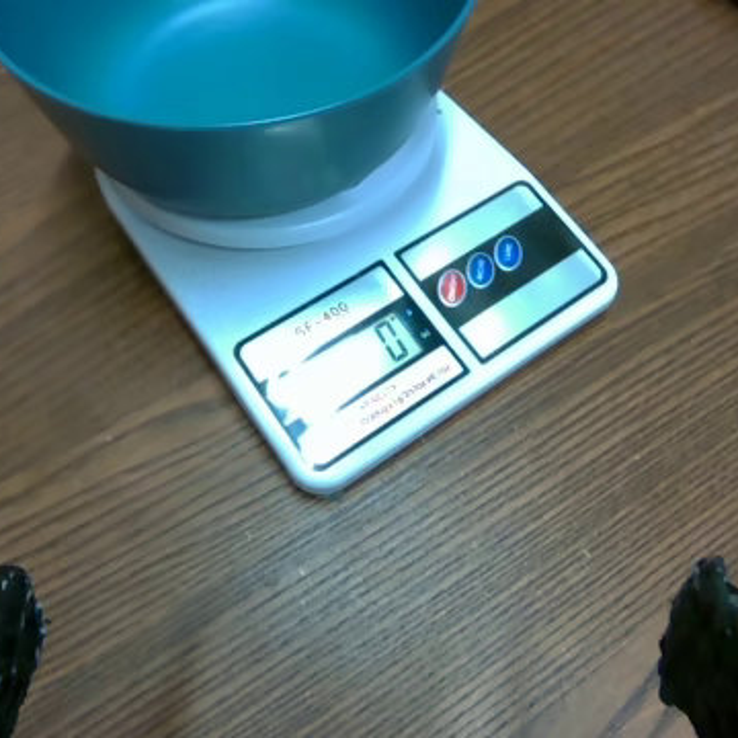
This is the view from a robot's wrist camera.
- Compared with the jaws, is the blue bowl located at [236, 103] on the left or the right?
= left
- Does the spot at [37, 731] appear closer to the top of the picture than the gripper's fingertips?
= No
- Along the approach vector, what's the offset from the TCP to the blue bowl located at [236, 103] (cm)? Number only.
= 21.8
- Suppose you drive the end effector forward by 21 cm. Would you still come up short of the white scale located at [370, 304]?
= No
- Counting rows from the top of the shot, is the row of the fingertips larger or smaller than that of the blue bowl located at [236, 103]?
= Larger
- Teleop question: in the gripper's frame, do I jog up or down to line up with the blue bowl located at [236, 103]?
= up
